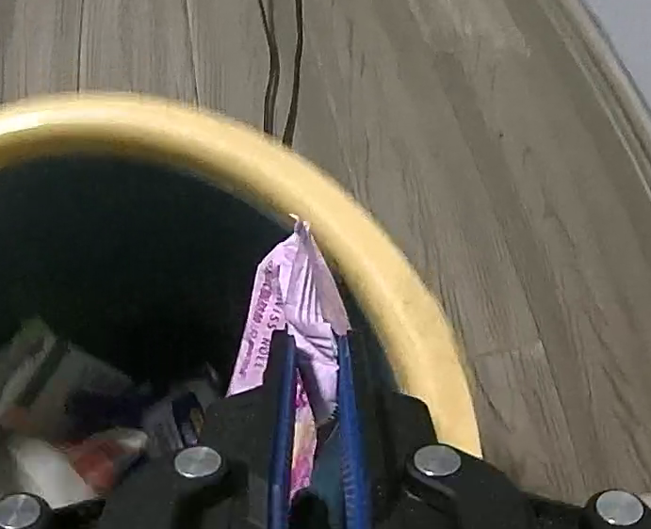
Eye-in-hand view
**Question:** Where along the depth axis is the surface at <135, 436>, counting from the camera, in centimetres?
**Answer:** Approximately 34.0 centimetres

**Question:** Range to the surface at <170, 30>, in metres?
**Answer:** Approximately 0.552 metres

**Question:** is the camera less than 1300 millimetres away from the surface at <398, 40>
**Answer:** Yep

